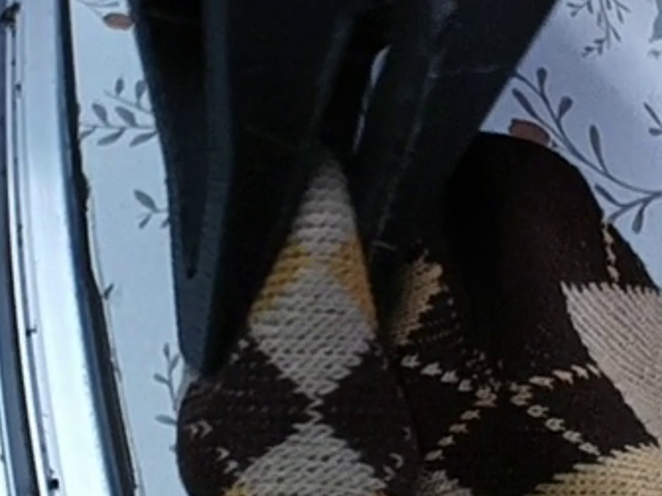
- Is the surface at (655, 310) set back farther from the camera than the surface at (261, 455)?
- yes
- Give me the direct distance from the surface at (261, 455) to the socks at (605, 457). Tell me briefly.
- roughly 53 millimeters
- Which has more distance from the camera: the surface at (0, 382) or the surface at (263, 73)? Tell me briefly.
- It's the surface at (0, 382).
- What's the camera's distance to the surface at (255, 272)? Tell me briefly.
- I'd estimate 89 millimeters.
